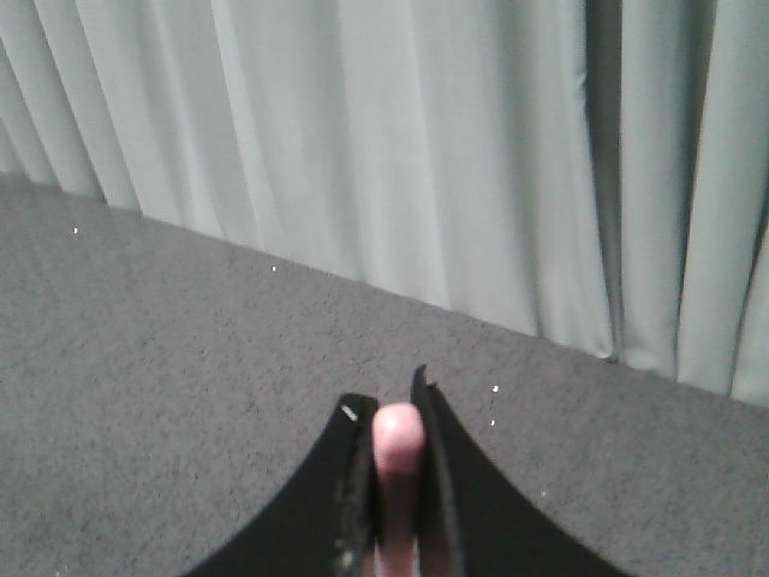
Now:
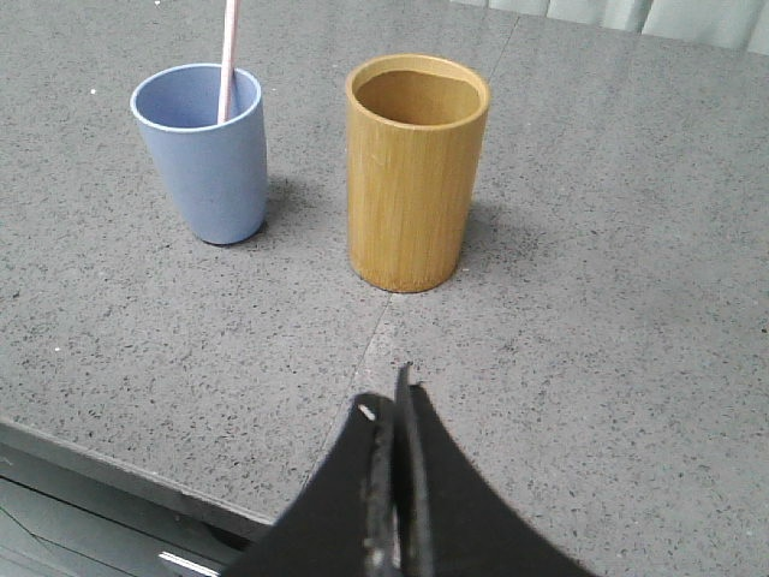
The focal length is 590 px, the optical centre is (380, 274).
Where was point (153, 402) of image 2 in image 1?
out of view
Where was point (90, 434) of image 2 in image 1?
out of view
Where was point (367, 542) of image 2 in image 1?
on the gripper
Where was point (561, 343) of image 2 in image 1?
out of view
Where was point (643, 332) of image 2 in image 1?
out of view
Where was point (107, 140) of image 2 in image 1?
out of view
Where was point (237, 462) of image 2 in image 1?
out of view
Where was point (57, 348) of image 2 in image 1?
out of view
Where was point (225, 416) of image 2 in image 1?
out of view
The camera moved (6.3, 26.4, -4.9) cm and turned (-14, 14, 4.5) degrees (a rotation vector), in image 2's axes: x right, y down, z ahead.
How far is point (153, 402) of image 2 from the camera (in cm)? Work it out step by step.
Match in image 1: out of view, so can't triangulate
Depth ≈ 34.2 cm
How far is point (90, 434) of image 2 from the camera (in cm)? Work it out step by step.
Match in image 1: out of view, so can't triangulate
Depth ≈ 32.8 cm
